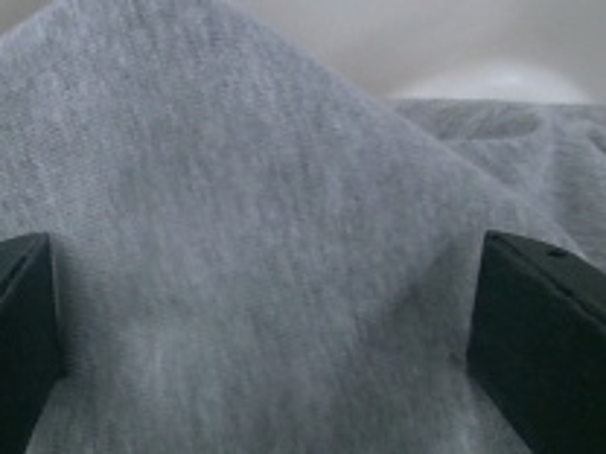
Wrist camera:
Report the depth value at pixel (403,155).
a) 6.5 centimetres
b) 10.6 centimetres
b) 10.6 centimetres
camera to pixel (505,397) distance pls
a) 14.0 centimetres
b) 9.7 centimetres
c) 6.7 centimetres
b) 9.7 centimetres
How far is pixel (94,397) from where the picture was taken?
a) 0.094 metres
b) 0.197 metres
a) 0.094 metres
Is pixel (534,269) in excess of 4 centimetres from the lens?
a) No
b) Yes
b) Yes
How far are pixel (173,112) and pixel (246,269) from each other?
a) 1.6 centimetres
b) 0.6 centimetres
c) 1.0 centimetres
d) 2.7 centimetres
d) 2.7 centimetres
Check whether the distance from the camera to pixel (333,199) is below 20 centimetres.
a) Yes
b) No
a) Yes
